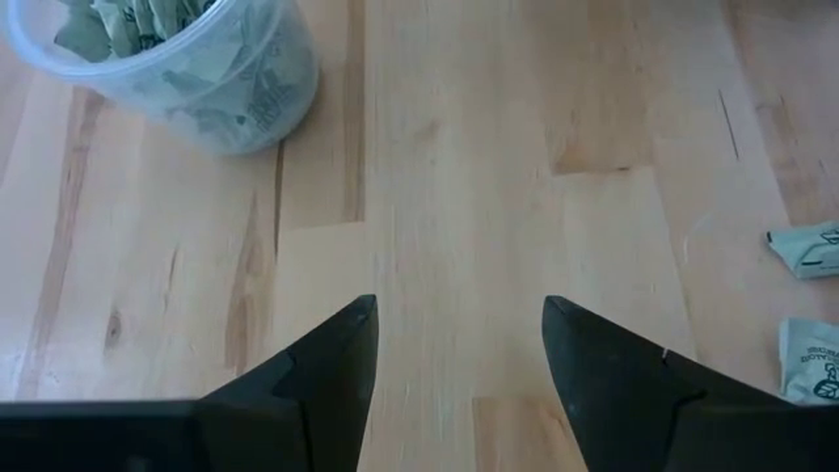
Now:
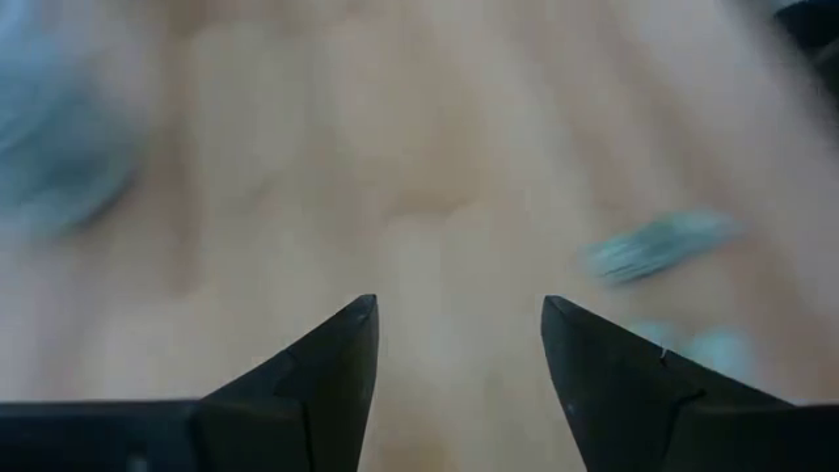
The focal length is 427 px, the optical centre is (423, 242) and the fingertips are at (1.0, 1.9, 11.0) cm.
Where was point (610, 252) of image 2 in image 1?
[809, 242]
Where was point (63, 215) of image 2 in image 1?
[256, 141]
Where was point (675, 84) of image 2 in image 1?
out of view
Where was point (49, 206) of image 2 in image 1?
[246, 132]
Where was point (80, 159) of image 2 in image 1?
[273, 92]
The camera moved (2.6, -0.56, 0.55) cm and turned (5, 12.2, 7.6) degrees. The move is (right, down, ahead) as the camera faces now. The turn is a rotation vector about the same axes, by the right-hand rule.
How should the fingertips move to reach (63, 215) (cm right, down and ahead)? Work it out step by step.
Same point in image 1: (256, 141)
Lens distortion: small
Without the rotation = (256, 141) rotated by (-5, -12.2, -7.6) degrees = (132, 202)
Disparity in x = 132 - 63 = 69 px
Pixels from centre = 132 - 423 = -291 px
Depth = (focal length · move right - pixels from centre · move ahead) / disparity = (427 · 2.6 - (-291) · 0.55) / 69 = (1110.2 - (-160.05)) / 69 = 1270.25 / 69 = 18.4 cm
Right of the camera ≈ -15.7 cm
Down from the camera ≈ -1.2 cm
Offset = (right, down, depth) - fingertips = (-15.7, -1.2, 18.4) - (1.0, 1.9, 11.0) = (-16.7, -3.1, 7.4) cm
If I closed now, would that point be between the fingertips? no
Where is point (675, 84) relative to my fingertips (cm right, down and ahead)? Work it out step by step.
Same point in image 1: out of view, so can't triangulate
Estimated depth ≈ 21.7 cm
Right of the camera ≈ 13.0 cm
Down from the camera ≈ -8.2 cm
Offset = (right, down, depth) - fingertips = (13.0, -8.2, 21.7) - (1.0, 1.9, 11.0) = (12.0, -10.1, 10.7) cm
If I closed now, would that point be between the fingertips? no
